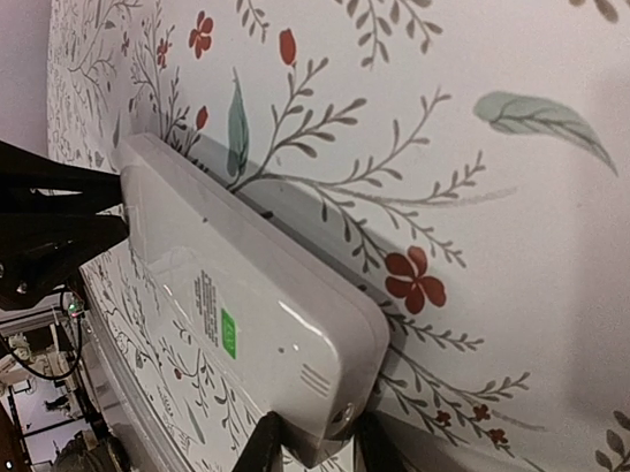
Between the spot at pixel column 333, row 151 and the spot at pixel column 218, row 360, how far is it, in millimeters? A string stretched from the spot at pixel column 218, row 360 to the spot at pixel column 333, row 151 would measure 70 mm.
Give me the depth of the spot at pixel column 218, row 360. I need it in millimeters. From the lens, the spot at pixel column 218, row 360 is about 112 mm away.
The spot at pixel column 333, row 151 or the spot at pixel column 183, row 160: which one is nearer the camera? Of the spot at pixel column 333, row 151 and the spot at pixel column 183, row 160, the shallower in depth is the spot at pixel column 333, row 151.
